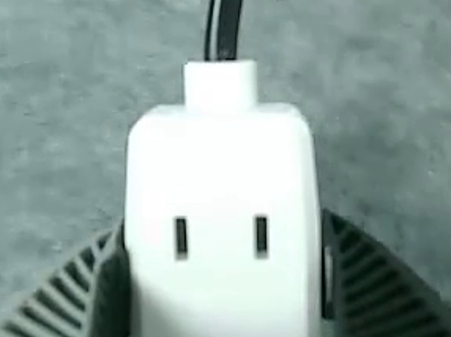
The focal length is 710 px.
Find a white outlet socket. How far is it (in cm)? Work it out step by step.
Location: (219, 153)
Endpoints: (125, 242), (319, 242)
Size in the image = 319 - 125 = 194 px
Physical size: about 3.0 cm
Depth = focal length * physical size / size in the image = 710 * 3.0 / 194 = 11.0 cm
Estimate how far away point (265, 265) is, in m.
0.108
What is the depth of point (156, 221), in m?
0.109
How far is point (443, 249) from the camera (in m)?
0.193
